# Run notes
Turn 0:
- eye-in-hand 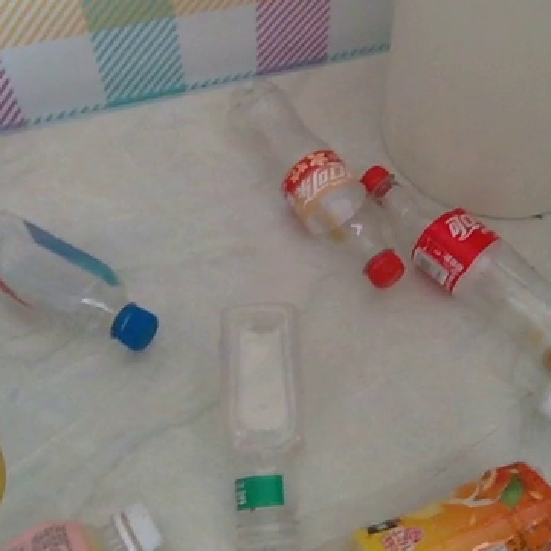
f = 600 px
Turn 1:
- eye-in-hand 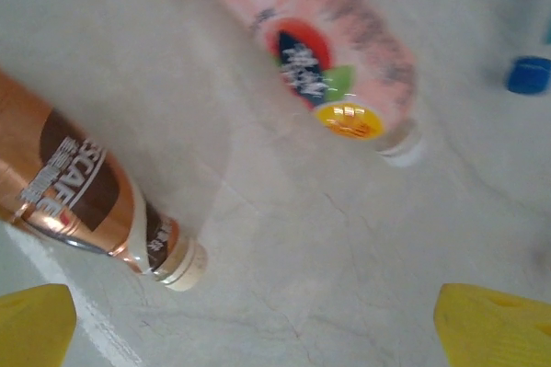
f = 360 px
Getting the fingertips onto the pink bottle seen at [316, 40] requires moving 35 mm right, 48 mm up and 137 mm forward.
